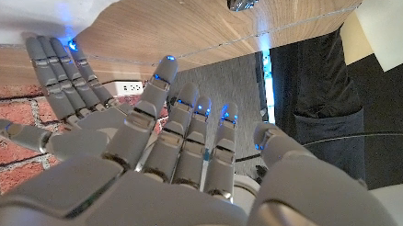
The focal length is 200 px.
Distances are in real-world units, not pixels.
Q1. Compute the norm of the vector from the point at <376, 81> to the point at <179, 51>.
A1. 1.73m

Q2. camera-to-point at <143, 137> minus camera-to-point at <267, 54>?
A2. -1.70m

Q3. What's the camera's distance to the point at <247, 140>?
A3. 1.97m

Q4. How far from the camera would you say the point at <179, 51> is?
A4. 0.47m

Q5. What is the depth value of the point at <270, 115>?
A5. 1.87m

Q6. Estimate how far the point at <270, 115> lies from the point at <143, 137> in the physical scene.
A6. 1.88m

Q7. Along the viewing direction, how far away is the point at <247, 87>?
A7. 1.85m

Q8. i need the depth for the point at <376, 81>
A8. 1.54m

